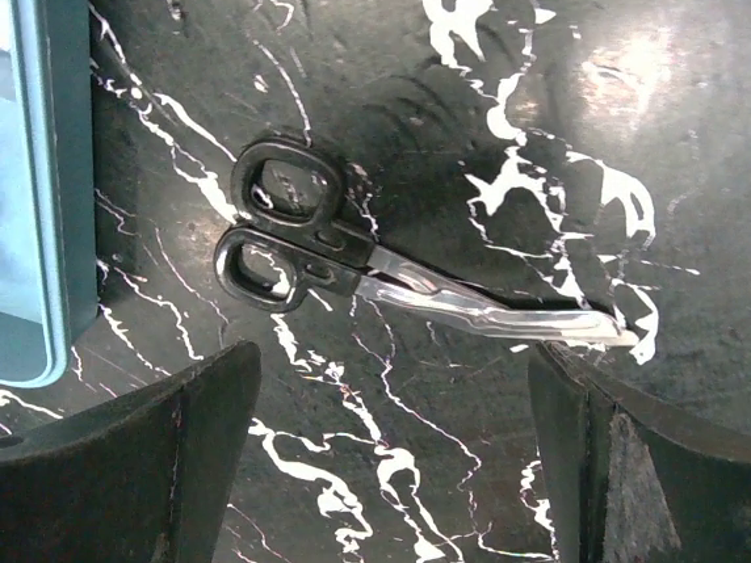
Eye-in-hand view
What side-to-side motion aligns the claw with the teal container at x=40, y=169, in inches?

About 4 inches left, I think.

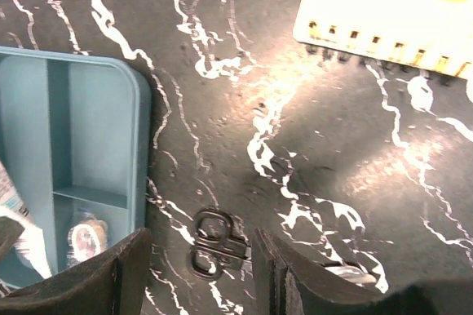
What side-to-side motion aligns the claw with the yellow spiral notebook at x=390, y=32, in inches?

About 4 inches right, I think.

